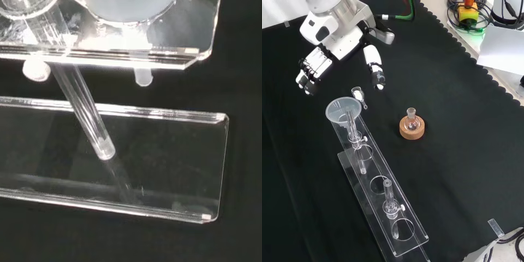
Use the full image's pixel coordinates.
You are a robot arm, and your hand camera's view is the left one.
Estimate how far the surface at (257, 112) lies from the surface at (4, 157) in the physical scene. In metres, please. 0.223
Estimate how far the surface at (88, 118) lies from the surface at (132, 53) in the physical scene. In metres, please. 0.132
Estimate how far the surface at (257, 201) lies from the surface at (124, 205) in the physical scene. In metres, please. 0.103
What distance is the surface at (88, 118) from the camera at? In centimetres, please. 32.7
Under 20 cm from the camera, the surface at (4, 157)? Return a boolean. false
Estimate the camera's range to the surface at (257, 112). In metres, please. 0.376
